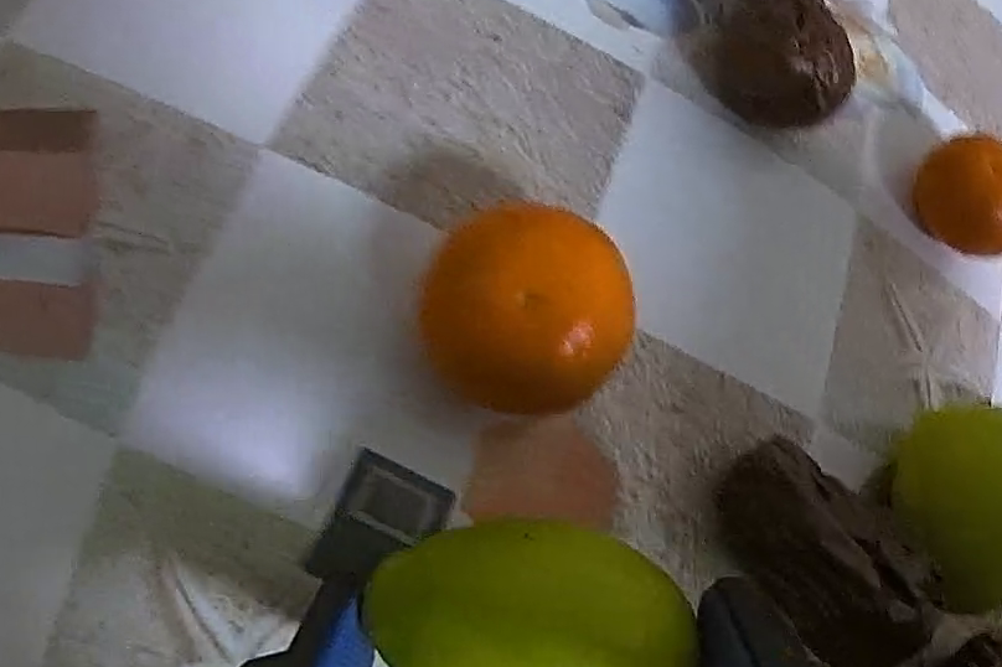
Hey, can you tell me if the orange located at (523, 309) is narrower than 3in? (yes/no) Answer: yes
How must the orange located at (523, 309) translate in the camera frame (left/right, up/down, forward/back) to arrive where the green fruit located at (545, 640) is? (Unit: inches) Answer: 0.1 to the right, 1.8 down and 0.7 back
